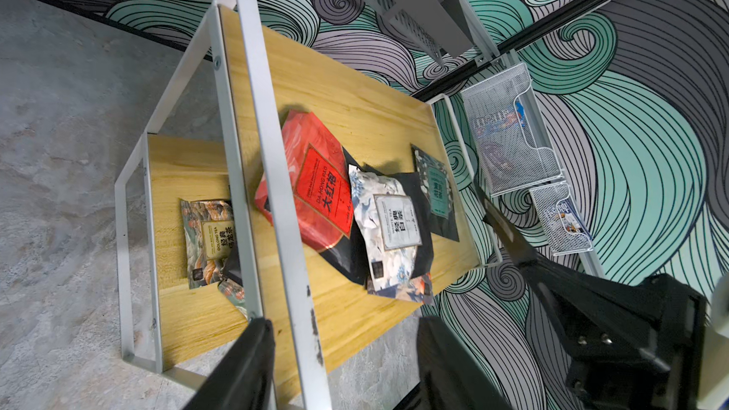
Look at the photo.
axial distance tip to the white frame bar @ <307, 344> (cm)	0.9
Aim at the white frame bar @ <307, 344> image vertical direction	down
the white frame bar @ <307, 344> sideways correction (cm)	left: 1.5
